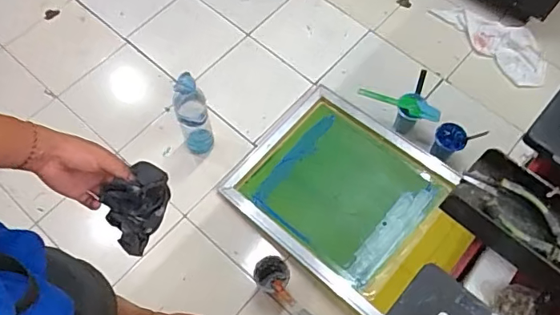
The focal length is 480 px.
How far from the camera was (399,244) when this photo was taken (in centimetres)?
134.2

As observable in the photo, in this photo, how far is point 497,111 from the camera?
1.688m

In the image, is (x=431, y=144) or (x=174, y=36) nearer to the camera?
(x=431, y=144)

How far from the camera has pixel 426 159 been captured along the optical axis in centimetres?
148.5

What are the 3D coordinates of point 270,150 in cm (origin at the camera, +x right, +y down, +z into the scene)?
(-3.1, -2.4, 156.1)

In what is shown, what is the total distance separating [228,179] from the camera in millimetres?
1490

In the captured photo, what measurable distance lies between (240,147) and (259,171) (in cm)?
13.2

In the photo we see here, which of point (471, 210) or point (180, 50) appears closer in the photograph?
point (471, 210)

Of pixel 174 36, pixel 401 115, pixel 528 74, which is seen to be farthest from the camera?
pixel 174 36

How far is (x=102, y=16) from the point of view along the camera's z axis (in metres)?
1.925

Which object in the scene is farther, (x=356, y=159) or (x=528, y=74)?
(x=528, y=74)

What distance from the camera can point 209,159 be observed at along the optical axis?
1.576m

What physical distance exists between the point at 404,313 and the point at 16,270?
36.2 centimetres

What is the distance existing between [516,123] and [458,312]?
1.363 meters

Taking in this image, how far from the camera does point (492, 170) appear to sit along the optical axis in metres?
0.551

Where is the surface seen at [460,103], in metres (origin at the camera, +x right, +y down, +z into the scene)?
(0.633, -0.189, 1.699)

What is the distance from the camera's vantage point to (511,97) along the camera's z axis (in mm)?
1695

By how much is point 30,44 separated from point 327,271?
56.81 inches

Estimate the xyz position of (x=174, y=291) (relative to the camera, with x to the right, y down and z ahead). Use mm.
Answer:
(-299, 378, 1367)

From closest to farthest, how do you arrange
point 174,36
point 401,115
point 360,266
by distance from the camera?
point 360,266
point 401,115
point 174,36

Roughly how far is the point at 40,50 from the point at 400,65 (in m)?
1.398

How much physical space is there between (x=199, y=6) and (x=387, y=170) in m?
0.986

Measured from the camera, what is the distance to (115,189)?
645mm
